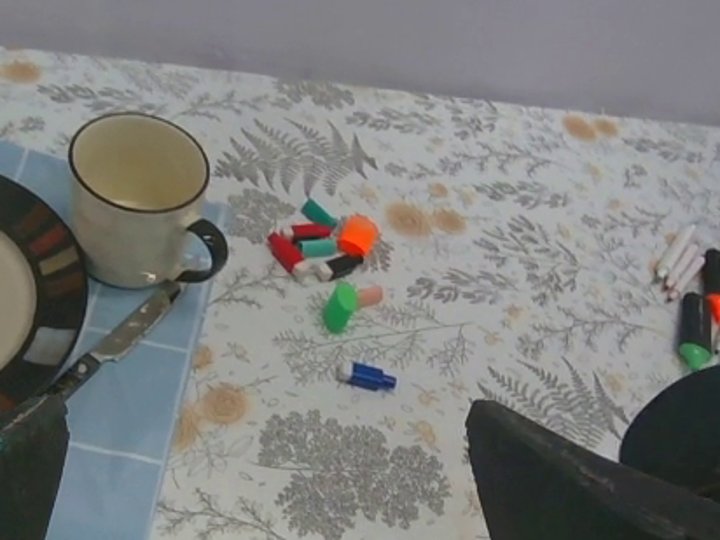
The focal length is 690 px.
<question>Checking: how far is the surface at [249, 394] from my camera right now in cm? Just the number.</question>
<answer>44.9</answer>
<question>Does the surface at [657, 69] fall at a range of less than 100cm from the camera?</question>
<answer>Yes</answer>
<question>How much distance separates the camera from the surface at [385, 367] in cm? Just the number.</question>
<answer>50.2</answer>
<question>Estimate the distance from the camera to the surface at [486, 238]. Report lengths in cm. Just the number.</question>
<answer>62.9</answer>
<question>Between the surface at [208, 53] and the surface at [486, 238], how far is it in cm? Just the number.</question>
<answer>31.2</answer>
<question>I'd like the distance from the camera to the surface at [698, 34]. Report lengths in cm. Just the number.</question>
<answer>79.2</answer>
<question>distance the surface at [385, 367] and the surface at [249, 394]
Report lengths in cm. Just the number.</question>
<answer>10.7</answer>
